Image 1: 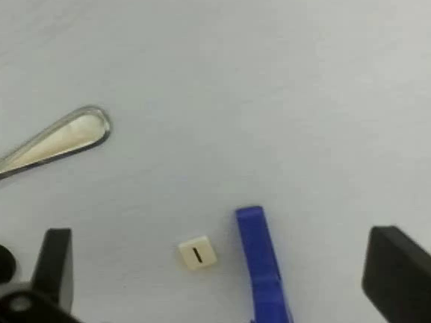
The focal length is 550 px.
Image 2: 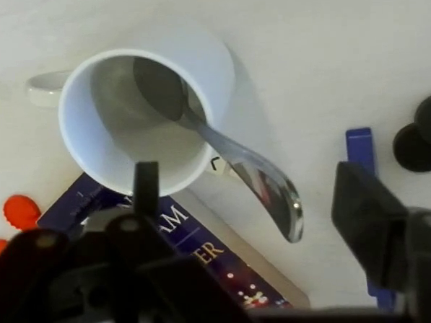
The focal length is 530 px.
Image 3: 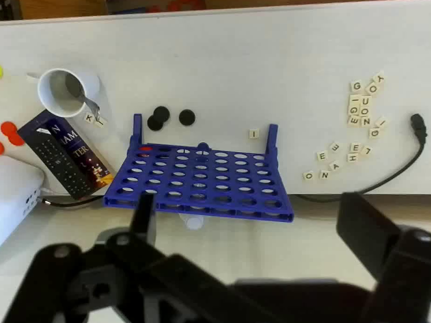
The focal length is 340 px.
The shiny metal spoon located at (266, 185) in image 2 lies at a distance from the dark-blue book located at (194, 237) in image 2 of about 18.0 centimeters.
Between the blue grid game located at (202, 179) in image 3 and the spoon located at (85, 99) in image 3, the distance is 22.9 centimeters.
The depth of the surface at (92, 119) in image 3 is 66.4 centimeters.
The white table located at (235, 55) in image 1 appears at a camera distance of 28.7 centimeters.
